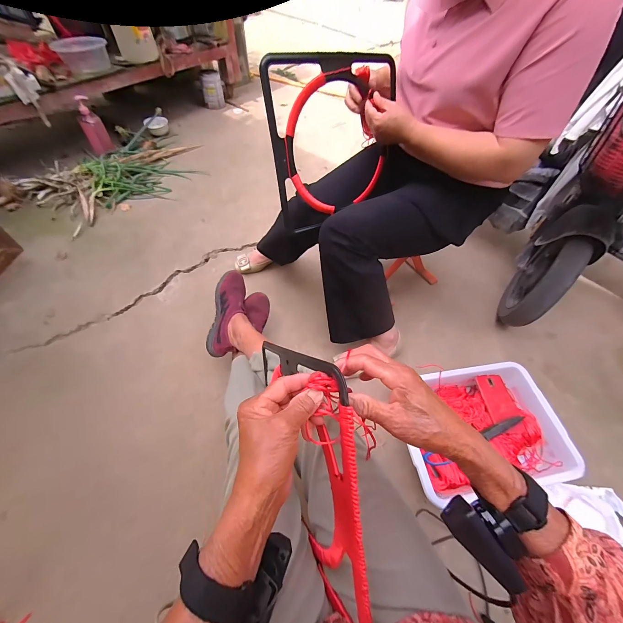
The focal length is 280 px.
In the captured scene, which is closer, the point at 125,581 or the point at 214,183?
the point at 125,581

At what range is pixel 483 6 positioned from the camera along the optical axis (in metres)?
0.487

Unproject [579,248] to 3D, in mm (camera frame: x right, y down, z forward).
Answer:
(721, -171, 750)

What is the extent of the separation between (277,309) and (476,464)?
2.718 feet

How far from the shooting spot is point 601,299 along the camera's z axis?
1075mm

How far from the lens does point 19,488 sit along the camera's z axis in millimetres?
669

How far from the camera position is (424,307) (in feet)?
3.782

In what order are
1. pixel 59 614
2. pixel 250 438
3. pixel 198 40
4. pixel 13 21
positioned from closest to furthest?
pixel 250 438 < pixel 59 614 < pixel 13 21 < pixel 198 40

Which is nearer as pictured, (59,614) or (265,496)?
(265,496)

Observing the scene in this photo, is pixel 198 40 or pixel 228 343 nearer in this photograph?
pixel 228 343

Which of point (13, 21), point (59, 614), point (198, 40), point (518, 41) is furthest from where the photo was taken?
point (198, 40)

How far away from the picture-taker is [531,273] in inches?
36.90

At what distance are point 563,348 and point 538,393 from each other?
1.114 ft

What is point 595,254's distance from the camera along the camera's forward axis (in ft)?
2.527

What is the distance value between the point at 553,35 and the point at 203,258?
1.087 m

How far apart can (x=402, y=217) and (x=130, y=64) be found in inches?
71.44

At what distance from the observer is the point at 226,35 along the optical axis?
5.887ft

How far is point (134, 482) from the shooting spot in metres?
0.686

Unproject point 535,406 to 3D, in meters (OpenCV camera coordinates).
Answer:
(0.646, 0.275, 0.802)

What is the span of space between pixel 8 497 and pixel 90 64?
191.8cm

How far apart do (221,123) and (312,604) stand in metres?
2.247

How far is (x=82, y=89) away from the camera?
1.371 metres

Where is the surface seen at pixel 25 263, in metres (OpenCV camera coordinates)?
(-1.053, -0.176, 1.025)
